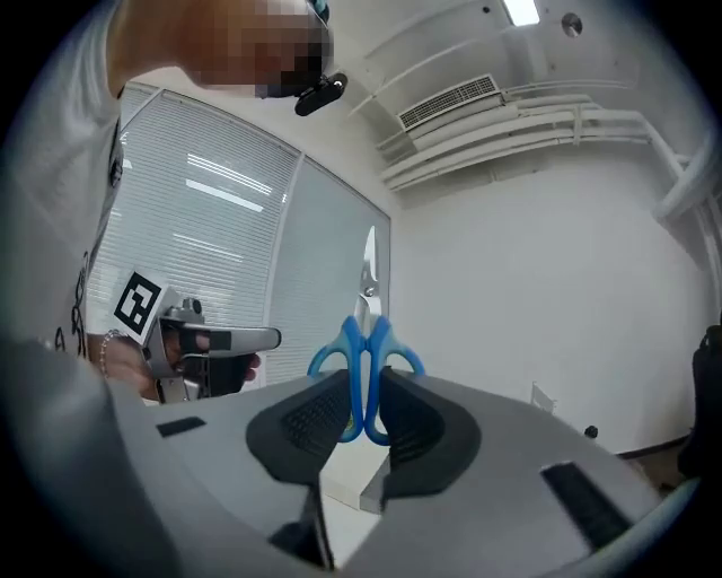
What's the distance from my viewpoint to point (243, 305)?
Approx. 74.2 cm.

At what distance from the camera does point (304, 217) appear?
Approx. 100.7 cm.

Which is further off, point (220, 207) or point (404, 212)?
Point (404, 212).

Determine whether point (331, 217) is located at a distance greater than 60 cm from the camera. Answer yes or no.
Yes.

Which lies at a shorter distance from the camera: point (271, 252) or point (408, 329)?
Point (271, 252).

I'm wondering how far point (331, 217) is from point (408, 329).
Approx. 121.9 cm.

